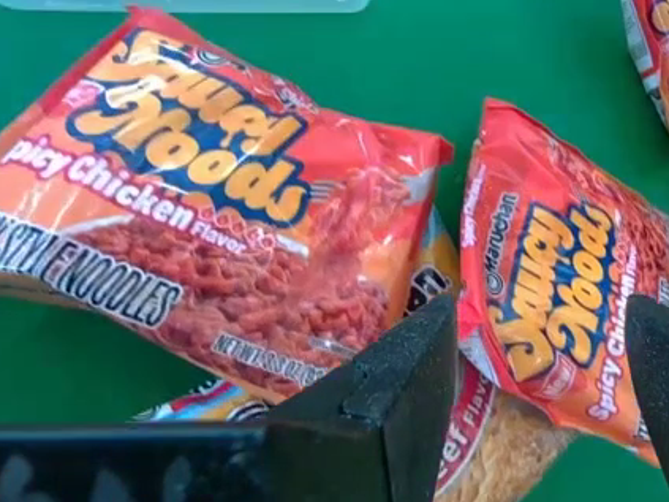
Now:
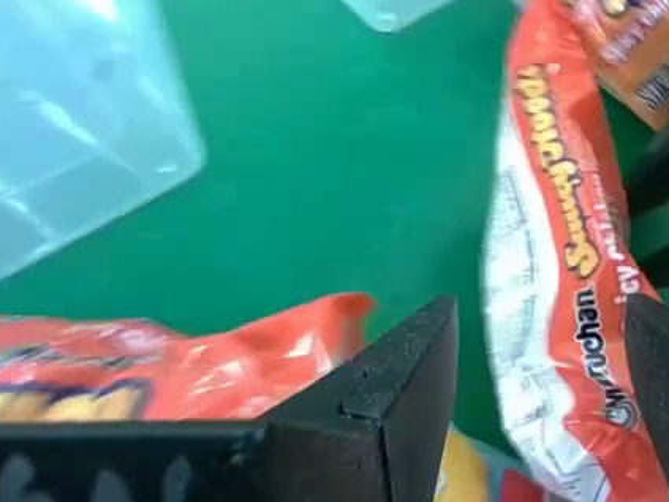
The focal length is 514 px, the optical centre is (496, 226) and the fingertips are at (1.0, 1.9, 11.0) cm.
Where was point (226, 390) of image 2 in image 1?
[355, 155]
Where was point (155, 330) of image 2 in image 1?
[307, 98]
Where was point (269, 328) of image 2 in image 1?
[391, 134]
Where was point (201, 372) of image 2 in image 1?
[343, 137]
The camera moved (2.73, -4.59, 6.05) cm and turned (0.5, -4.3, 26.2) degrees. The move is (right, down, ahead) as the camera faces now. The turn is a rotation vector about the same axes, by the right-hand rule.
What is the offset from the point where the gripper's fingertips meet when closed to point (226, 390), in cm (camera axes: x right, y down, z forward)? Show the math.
Match in image 1: (355, 155)
Lens distortion: small
With the camera's turn undone = (355, 155) rotated by (-0.5, 4.3, -26.2) degrees = (379, 220)
Shift in y = 220 - 390 = -170 px
Pixels from centre = 220 - 226 = -6 px
Depth = (focal length * move down - pixels from centre * move ahead) / shift = (514 * (-4.59) - (-6) * 6.05) / (-170) = (-2359.26 - (-36.3)) / (-170) = -2322.96 / (-170) = 13.7 cm
Right of the camera = (x - centre x) * depth / focal length = (226 - 496) * 13.7 / 514 = -7.2 cm
Down from the camera = (y - centre y) * depth / focal length = (390 - 226) * 13.7 / 514 = 4.4 cm
From the fingertips = (right, down, depth) - fingertips = (-7.2, 4.4, 13.7) - (1.0, 1.9, 11.0) = (-8.2, 2.5, 2.7) cm
Between the fingers? no
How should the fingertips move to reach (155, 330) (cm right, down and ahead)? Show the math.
Match in image 1: (307, 98)
Lens distortion: small
With the camera's turn undone = (307, 98) rotated by (-0.5, 4.3, -26.2) degrees = (314, 191)
Shift in x = 314 - 155 = 159 px
Pixels from centre = 314 - 496 = -182 px
Depth = (focal length * move right - pixels from centre * move ahead) / shift = (514 * 2.73 - (-182) * 6.05) / 159 = (1403.22 - (-1101.1)) / 159 = 2504.32 / 159 = 15.8 cm
Right of the camera = (x - centre x) * depth / focal length = (155 - 496) * 15.8 / 514 = -10.5 cm
Down from the camera = (y - centre y) * depth / focal length = (330 - 226) * 15.8 / 514 = 3.2 cm
From the fingertips = (right, down, depth) - fingertips = (-10.5, 3.2, 15.8) - (1.0, 1.9, 11.0) = (-11.5, 1.3, 4.8) cm
Between the fingers? no
